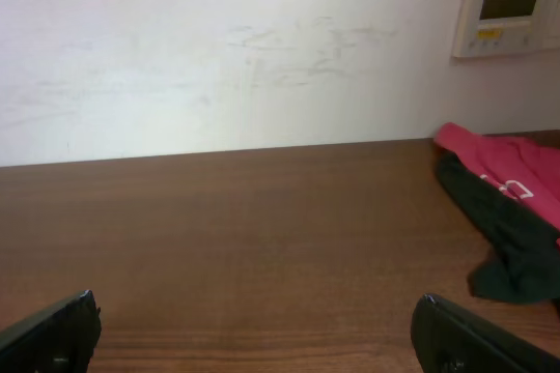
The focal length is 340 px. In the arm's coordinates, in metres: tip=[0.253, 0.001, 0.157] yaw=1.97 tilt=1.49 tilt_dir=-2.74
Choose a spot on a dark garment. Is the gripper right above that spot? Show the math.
Dark garment: pixel (526, 276)
Going straight down, the gripper lands: below the picture
Error right in the picture ≈ 0.237 m
Error up in the picture ≈ 0.164 m
Picture right, in the arm's axes = (cos(yaw), sin(yaw)) = (cos(1.97), sin(1.97)) = (-0.389, 0.921)
Picture up, in the arm's axes = (-sin(yaw), cos(yaw)) = (-0.921, -0.389)
Move = error right × picture right + error up × picture up = 0.237 × (-0.389, 0.921) + 0.164 × (-0.921, -0.389) = (-0.243, 0.154) m
Target = tip + move = (0.253, 0.001) + (-0.243, 0.154) = (0.010, 0.155) m
Length of the move = √((-0.243)² + 0.154²) = 0.288 m
Lined up (within 0.02 m)? 0.288 ≥ 0.02, so no
